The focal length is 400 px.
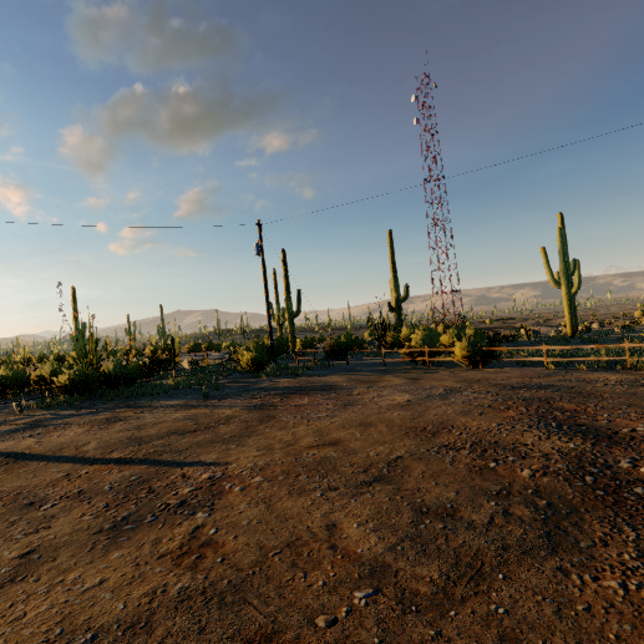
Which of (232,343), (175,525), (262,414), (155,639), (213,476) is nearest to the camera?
(155,639)

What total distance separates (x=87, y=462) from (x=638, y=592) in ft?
26.1

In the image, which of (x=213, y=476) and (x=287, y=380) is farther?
(x=287, y=380)

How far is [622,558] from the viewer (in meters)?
3.05

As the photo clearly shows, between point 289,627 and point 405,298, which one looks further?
point 405,298

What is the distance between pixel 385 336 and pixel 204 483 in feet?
85.8

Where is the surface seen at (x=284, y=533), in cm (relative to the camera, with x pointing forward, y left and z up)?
(394, 37, -212)

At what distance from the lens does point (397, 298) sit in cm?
3060

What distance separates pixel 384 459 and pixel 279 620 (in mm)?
3244

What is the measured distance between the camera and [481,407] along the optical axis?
8.28 metres

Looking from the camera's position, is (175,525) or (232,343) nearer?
(175,525)

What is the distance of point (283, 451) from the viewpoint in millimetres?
6671

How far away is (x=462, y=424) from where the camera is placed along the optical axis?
7228mm

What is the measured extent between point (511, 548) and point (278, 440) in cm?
481

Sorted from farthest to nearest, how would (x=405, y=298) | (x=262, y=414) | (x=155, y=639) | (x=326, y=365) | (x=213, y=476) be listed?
(x=405, y=298), (x=326, y=365), (x=262, y=414), (x=213, y=476), (x=155, y=639)

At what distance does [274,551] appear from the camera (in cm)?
364

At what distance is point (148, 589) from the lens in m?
3.21

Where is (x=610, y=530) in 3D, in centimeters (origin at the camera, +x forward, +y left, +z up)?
(347, -249, -181)

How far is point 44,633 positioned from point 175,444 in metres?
5.26

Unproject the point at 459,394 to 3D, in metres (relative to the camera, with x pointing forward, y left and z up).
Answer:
(10.26, -3.50, -1.90)

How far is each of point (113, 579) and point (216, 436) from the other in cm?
495

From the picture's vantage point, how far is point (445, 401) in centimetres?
935

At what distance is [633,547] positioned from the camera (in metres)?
3.19
